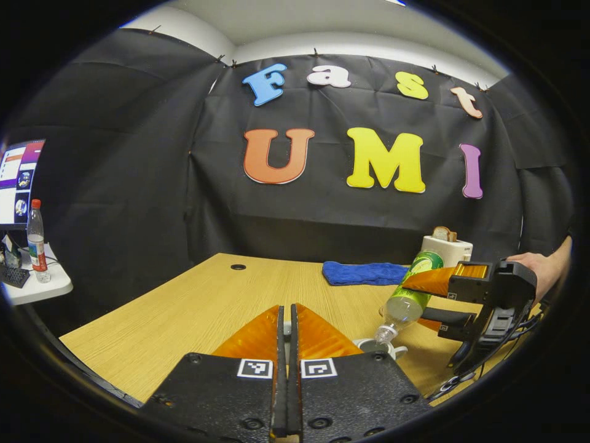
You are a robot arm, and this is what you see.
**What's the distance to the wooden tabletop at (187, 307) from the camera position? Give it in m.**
Approx. 0.306 m

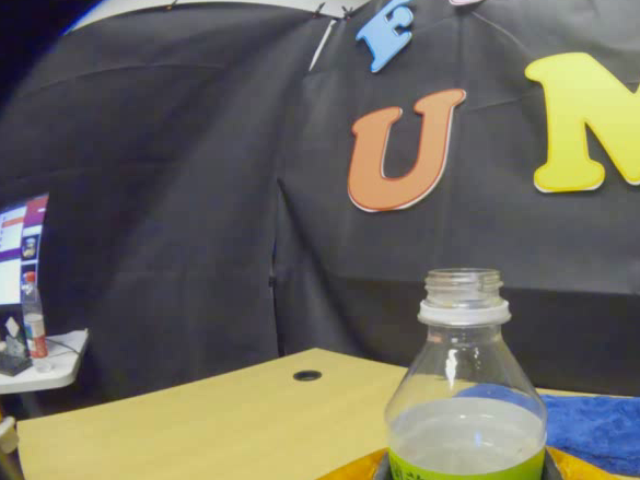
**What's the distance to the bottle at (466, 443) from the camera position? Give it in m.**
Approx. 0.082 m

